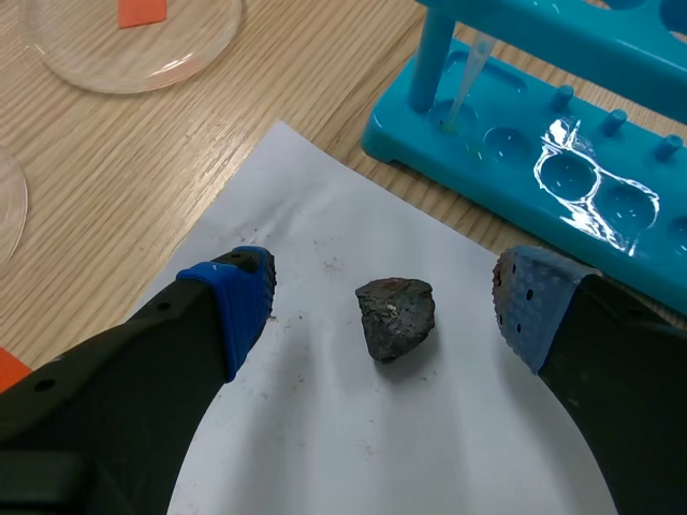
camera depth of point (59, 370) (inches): 2.6
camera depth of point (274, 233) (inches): 5.7
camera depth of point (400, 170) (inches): 6.3
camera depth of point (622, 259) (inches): 5.3
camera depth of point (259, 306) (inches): 4.3
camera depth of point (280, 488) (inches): 4.8
